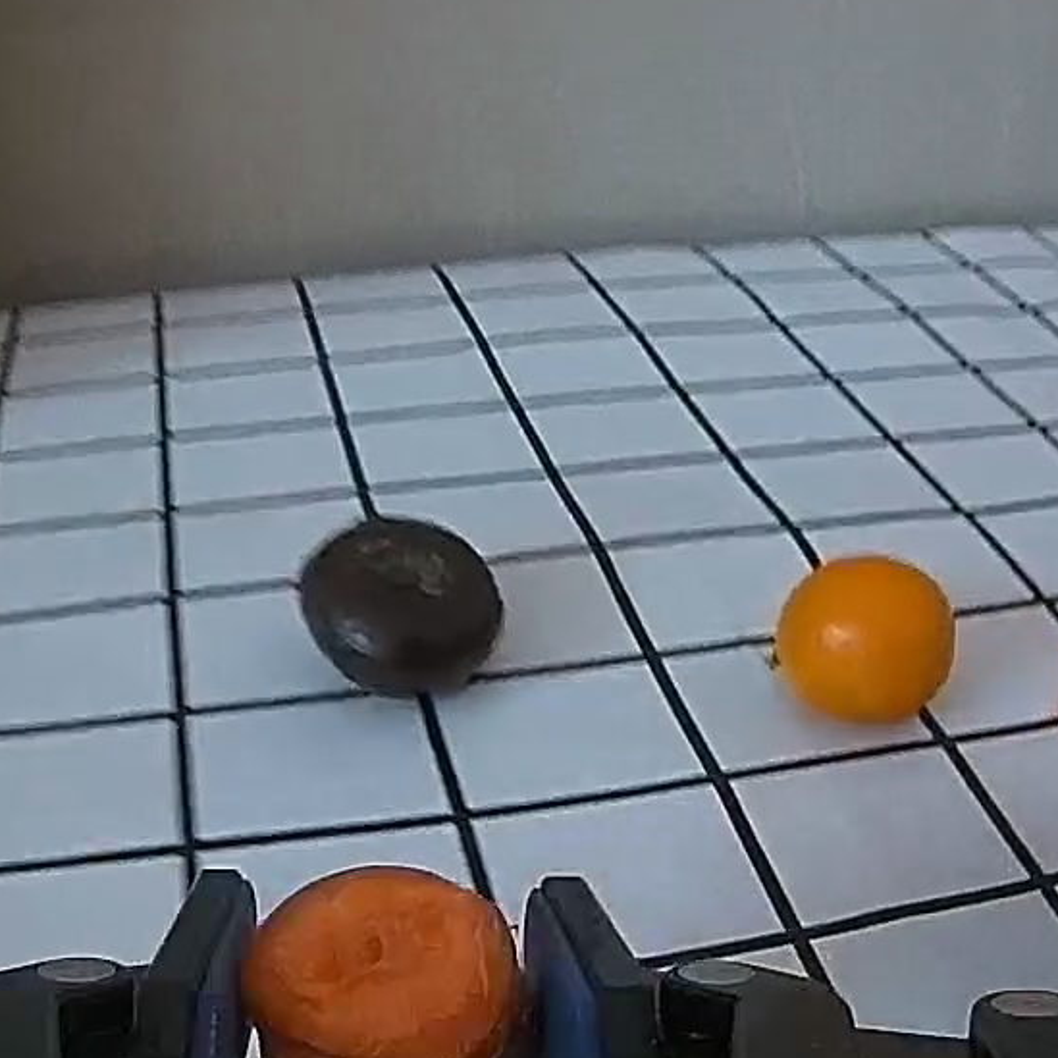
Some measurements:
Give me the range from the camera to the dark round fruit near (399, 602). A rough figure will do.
27 centimeters.
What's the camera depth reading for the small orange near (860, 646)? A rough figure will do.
25 centimeters.
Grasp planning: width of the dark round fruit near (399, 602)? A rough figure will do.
4 centimeters.
